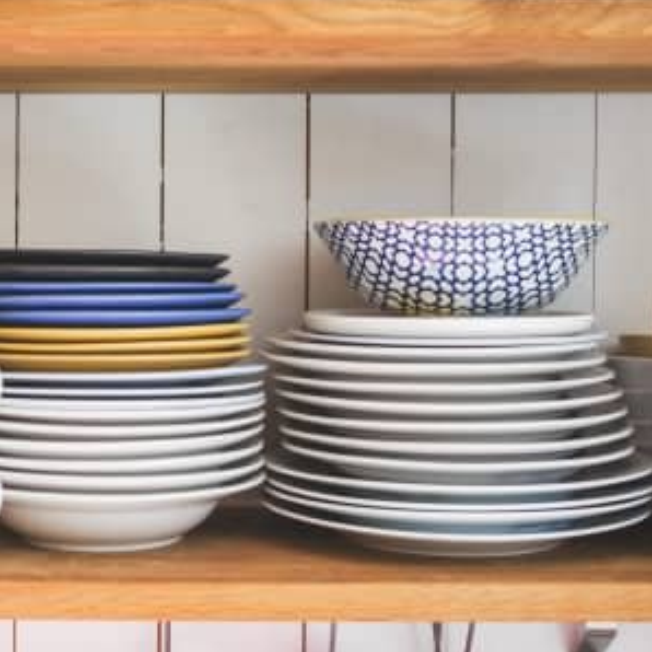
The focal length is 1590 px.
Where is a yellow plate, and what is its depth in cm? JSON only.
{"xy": [108, 333], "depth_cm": 106.7}
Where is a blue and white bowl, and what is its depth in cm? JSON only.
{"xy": [460, 261], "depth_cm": 110.2}
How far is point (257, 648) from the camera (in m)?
1.310
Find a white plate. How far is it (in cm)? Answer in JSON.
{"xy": [458, 537], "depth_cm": 104.2}
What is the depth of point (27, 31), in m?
1.011
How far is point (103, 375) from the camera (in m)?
1.057
